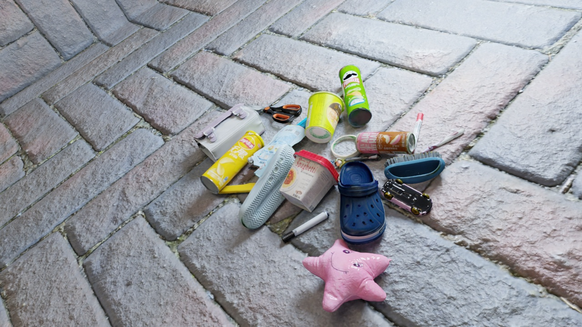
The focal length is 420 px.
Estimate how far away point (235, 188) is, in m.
1.183
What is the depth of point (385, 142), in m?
1.062
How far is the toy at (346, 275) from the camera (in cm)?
87.4
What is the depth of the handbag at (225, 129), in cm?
133.8
